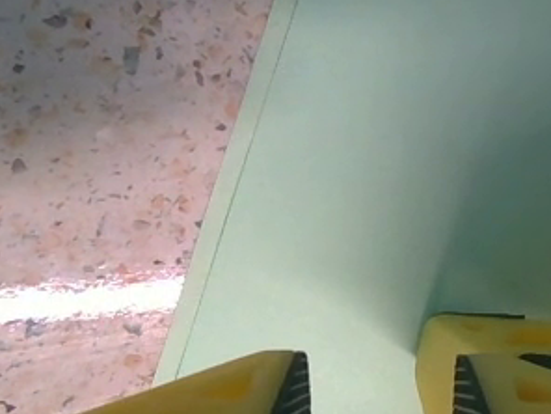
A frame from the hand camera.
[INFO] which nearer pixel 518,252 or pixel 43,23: pixel 43,23
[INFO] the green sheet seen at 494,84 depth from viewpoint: 13.7 cm
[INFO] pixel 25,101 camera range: 10.8 cm
